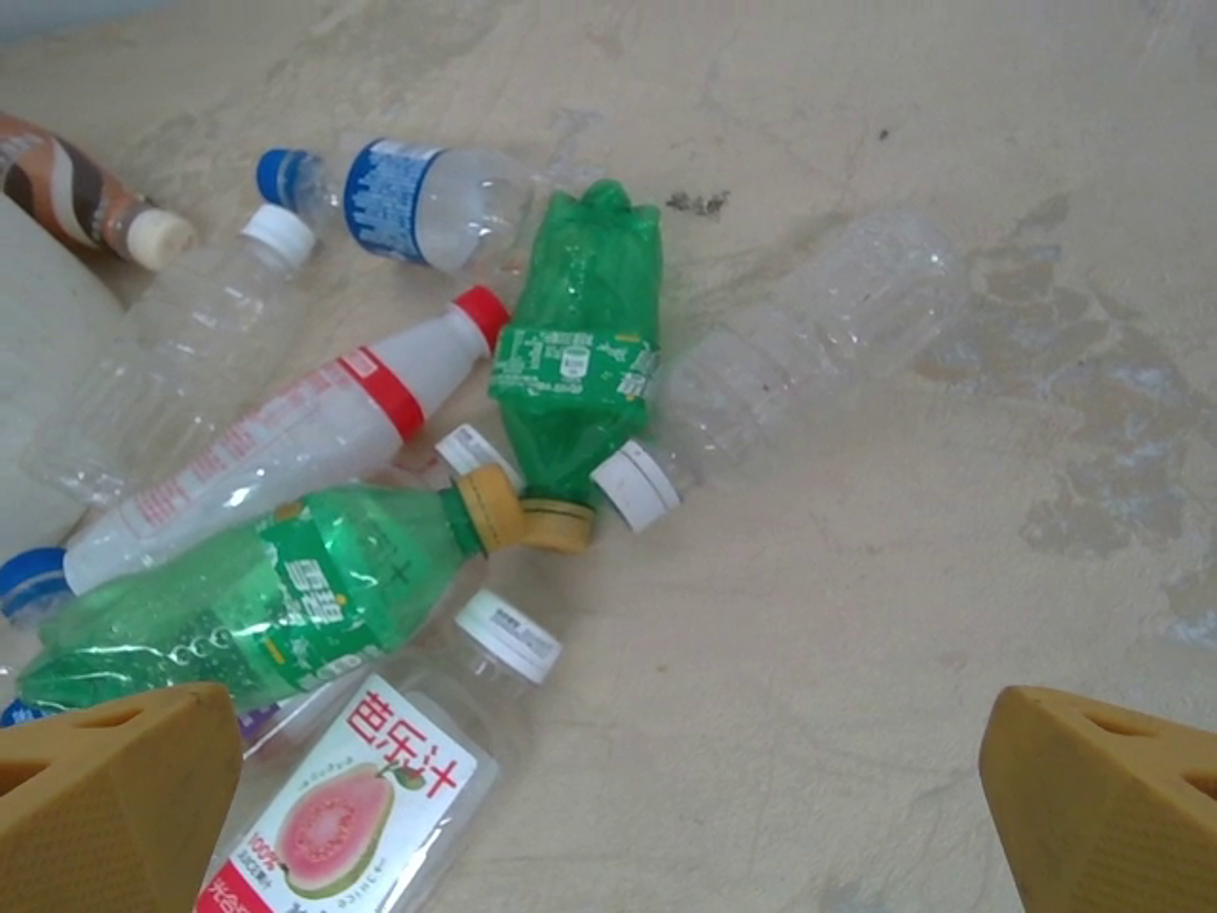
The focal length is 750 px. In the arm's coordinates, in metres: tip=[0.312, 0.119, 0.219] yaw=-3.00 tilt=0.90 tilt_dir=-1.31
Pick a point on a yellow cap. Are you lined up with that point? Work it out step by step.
Yellow cap: pixel (560, 524)
Going straight down, the gripper lands at: (700, 769)
Offset right in the image ≈ -0.049 m
Offset up in the image ≈ 0.089 m
Image right, in the arm's axes = (cos(yaw), sin(yaw)) = (cos(-3.00), sin(-3.00)) = (-0.990, -0.141)
Image up, in the arm's axes = (-sin(yaw), cos(yaw)) = (0.141, -0.990)
Move = offset right · image right + offset up · image up = -0.049 · (-0.990, -0.141) + 0.089 · (0.141, -0.990) = (0.061, -0.081) m
Target = tip + move = (0.312, 0.119) + (0.061, -0.081) = (0.373, 0.038) m
Distance to move = √(0.061² + (-0.081)²) = 0.101 m
Lined up (within 0.02 m)? 0.101 ≥ 0.02, so no
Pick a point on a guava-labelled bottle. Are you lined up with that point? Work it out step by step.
Guava-labelled bottle: pixel (366, 826)
Going straight down, the gripper lands at: (700, 769)
Offset right in the image ≈ -0.108 m
Offset up in the image ≈ -0.019 m
Image right, in the arm's axes = (cos(yaw), sin(yaw)) = (cos(-3.00), sin(-3.00)) = (-0.990, -0.141)
Image up, in the arm's axes = (-sin(yaw), cos(yaw)) = (0.141, -0.990)
Move = offset right · image right + offset up · image up = -0.108 · (-0.990, -0.141) + (-0.019) · (0.141, -0.990) = (0.104, 0.034) m
Target = tip + move = (0.312, 0.119) + (0.104, 0.034) = (0.416, 0.153) m
Distance to move = √(0.104² + 0.034²) = 0.109 m
Lined up (within 0.02 m)? 0.109 ≥ 0.02, so no
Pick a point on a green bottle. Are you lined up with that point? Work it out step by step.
Green bottle: pixel (310, 590)
Going straight down, the gripper lands at: (700, 769)
Offset right in the image ≈ -0.112 m
Offset up in the image ≈ 0.049 m
Image right, in the arm's axes = (cos(yaw), sin(yaw)) = (cos(-3.00), sin(-3.00)) = (-0.990, -0.141)
Image up, in the arm's axes = (-sin(yaw), cos(yaw)) = (0.141, -0.990)
Move = offset right · image right + offset up · image up = -0.112 · (-0.990, -0.141) + 0.049 · (0.141, -0.990) = (0.118, -0.033) m
Target = tip + move = (0.312, 0.119) + (0.118, -0.033) = (0.430, 0.086) m
Distance to move = √(0.118² + (-0.033)²) = 0.123 m
Lined up (within 0.02 m)? 0.123 ≥ 0.02, so no
